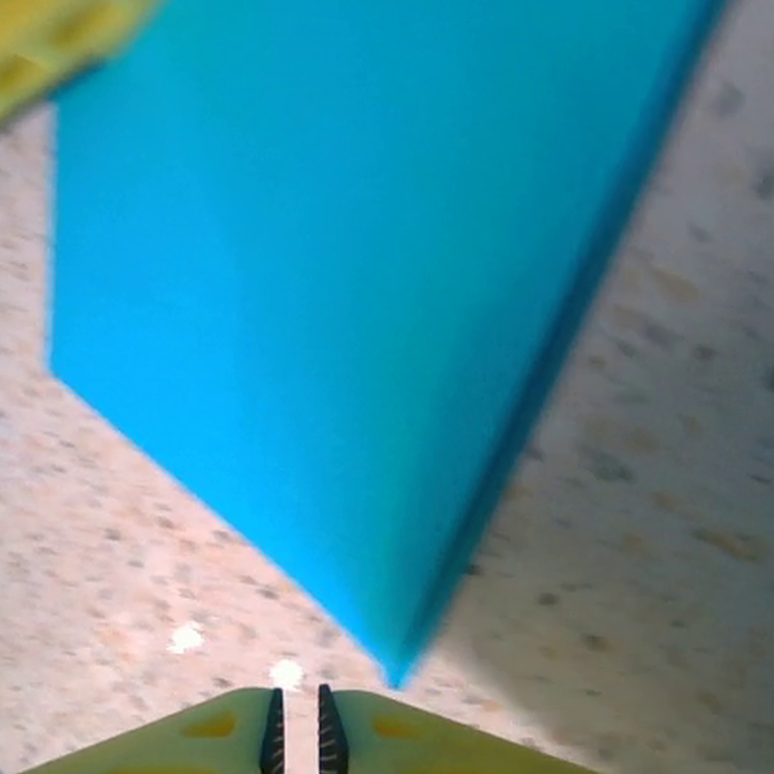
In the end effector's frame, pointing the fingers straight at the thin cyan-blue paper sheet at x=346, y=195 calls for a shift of 0.01 m to the right and 0.06 m up.
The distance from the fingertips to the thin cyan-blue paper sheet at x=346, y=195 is 0.07 m.
